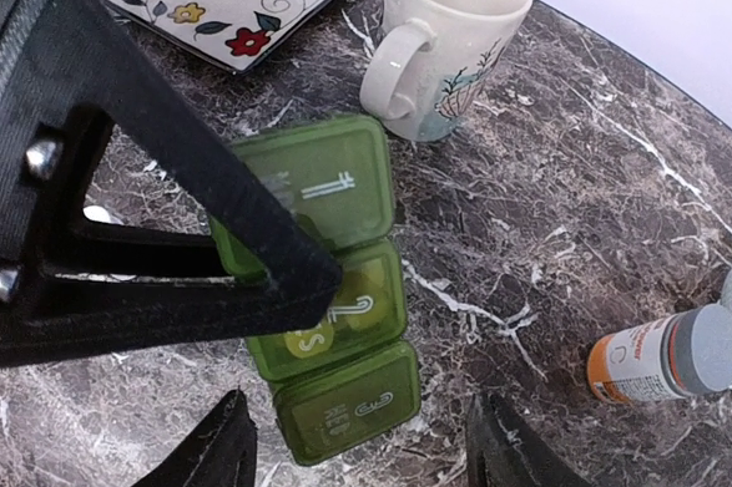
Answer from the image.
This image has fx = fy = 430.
### If the flowered square plate at (x=228, y=19) were pushed directly away from the centre of the photo, which way would it move in the image, left or right? Format: JSON
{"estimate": "left"}

### Sorting the image centre and the bottle at (x=683, y=355) by x descending, which comes first, the centre or the object? Format: JSON
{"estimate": "the object"}

